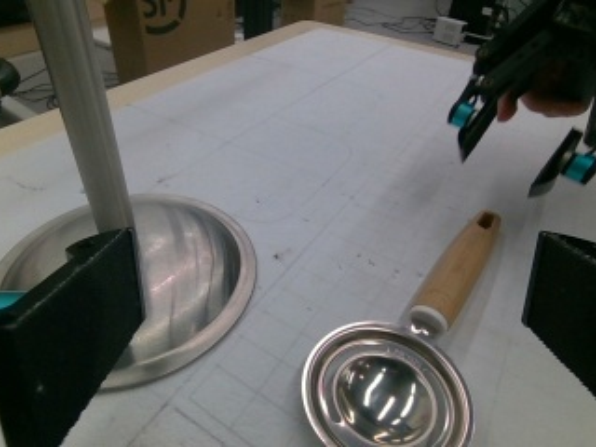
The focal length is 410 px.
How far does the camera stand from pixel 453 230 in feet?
0.943

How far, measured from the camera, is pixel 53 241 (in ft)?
0.807

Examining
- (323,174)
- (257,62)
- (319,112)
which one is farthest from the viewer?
(257,62)

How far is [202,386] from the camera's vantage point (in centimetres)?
18.5

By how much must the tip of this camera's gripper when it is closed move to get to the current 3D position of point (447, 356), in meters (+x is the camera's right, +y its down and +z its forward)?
(0.065, 0.057, 0.083)

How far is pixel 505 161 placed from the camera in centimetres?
37.1

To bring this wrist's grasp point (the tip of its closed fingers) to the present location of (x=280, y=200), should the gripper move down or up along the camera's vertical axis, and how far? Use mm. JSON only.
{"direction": "up", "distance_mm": 25}

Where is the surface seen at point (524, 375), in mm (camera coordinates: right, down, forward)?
(113, 76, 203)

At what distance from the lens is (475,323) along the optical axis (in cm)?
22.5

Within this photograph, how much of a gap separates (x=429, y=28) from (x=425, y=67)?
10.409 ft

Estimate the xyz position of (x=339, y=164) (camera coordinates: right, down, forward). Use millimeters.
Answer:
(35, -50, 345)

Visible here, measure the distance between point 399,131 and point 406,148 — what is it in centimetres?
3.4

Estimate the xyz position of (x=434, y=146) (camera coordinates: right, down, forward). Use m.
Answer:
(0.129, -0.073, 0.382)

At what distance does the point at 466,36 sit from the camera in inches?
117.87

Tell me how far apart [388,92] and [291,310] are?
1.124 feet

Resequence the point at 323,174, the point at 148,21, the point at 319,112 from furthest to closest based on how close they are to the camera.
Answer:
the point at 148,21 → the point at 319,112 → the point at 323,174

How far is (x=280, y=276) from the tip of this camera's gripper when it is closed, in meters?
0.131

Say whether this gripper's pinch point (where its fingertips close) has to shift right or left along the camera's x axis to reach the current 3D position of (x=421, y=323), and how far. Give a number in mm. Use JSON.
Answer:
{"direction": "right", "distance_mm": 55}

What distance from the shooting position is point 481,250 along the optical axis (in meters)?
0.248

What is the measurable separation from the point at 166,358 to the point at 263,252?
8.9 centimetres

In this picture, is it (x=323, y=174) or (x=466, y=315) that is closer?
(x=466, y=315)

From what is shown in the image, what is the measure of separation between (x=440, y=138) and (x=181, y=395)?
33.0 centimetres

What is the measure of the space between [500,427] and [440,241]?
4.91 inches

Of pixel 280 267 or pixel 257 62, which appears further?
pixel 257 62

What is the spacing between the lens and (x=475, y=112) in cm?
26.6

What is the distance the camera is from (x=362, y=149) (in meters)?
0.366

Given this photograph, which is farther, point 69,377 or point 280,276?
point 280,276
